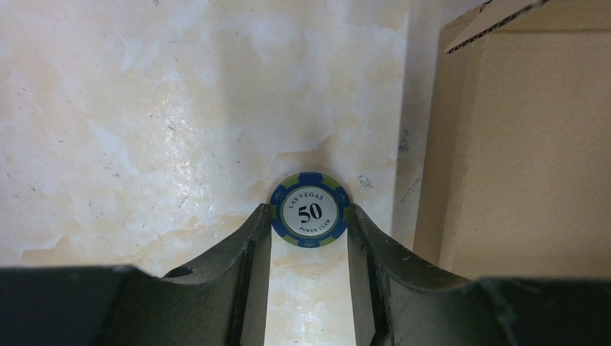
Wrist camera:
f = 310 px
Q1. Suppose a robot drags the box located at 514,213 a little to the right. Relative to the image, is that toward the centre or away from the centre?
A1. Away from the centre

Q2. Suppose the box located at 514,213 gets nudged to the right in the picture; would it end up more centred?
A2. No

